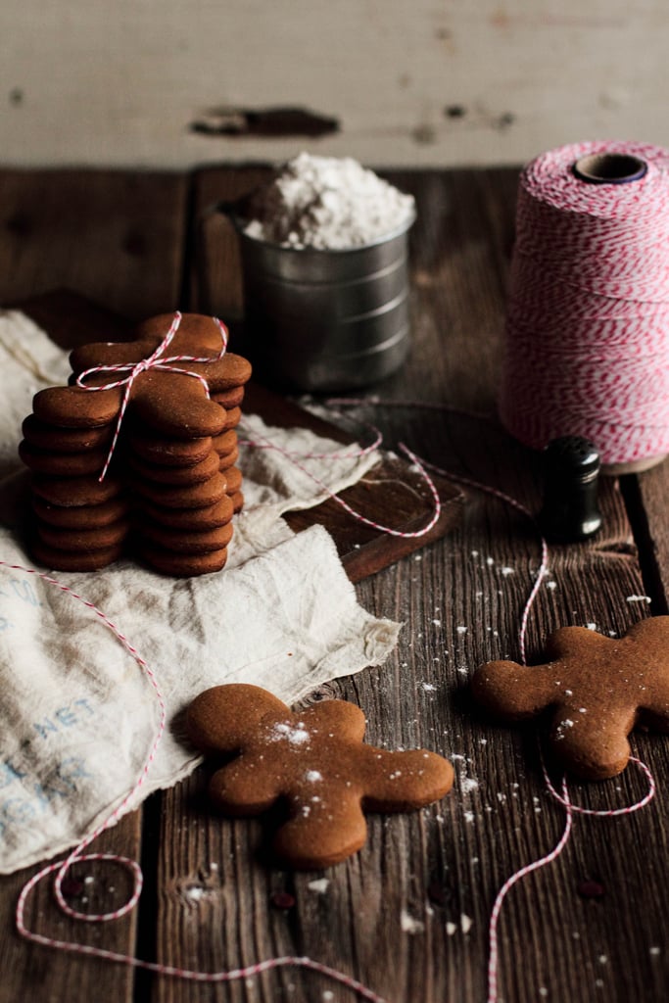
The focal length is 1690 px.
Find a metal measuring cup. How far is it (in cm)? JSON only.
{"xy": [324, 308], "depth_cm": 72.1}
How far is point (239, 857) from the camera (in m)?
0.531
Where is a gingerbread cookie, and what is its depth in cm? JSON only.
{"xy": [307, 769], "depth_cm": 54.4}
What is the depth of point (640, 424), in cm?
66.5
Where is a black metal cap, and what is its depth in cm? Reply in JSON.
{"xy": [570, 490], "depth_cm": 63.8}
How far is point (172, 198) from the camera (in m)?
0.925
